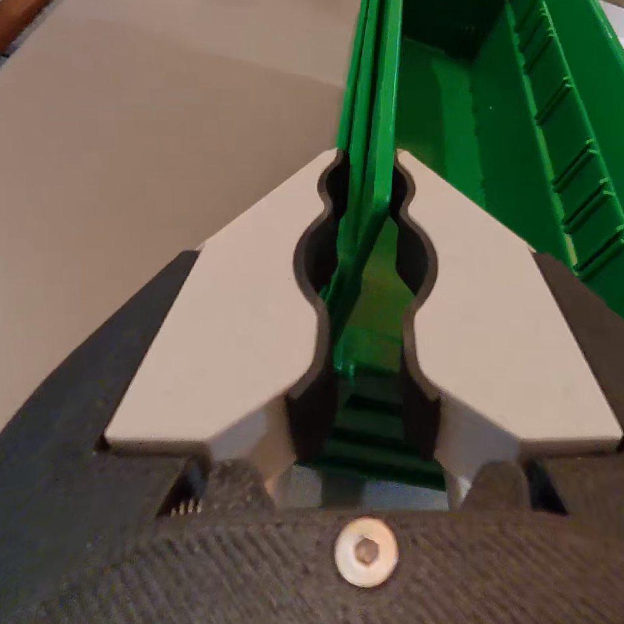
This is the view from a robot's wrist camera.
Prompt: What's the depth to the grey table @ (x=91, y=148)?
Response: ~29.3 cm

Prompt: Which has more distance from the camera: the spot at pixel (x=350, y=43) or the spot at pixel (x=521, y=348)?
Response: the spot at pixel (x=350, y=43)

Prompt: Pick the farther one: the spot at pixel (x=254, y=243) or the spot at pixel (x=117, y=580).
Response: the spot at pixel (x=254, y=243)

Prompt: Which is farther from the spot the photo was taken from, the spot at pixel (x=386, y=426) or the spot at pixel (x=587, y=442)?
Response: the spot at pixel (x=386, y=426)

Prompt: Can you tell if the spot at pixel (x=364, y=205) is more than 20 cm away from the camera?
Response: no

